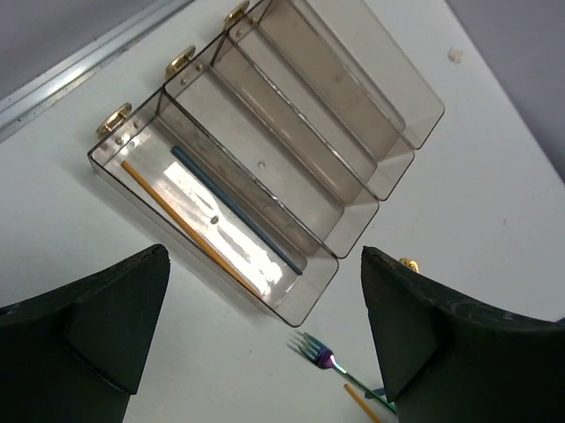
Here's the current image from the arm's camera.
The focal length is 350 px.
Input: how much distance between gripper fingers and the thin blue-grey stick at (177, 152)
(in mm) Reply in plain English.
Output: Measured from the fingertips, the thin blue-grey stick at (177, 152) is 220 mm away.
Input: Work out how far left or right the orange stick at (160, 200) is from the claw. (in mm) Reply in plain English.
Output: Measured sideways from the fingers, the position of the orange stick at (160, 200) is 105 mm left.
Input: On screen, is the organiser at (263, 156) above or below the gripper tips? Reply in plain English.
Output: In the camera image, the organiser at (263, 156) is above the gripper tips.
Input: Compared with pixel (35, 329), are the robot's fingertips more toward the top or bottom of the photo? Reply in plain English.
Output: The robot's fingertips are nearer the top of the photo than pixel (35, 329).
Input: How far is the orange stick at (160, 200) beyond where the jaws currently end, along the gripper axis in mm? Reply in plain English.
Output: Depth-wise, along the approach, the orange stick at (160, 200) lies in front of the fingers by 134 mm.
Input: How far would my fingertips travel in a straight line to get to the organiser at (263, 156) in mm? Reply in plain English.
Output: The gap from the gripper tips to the organiser at (263, 156) is around 240 mm.
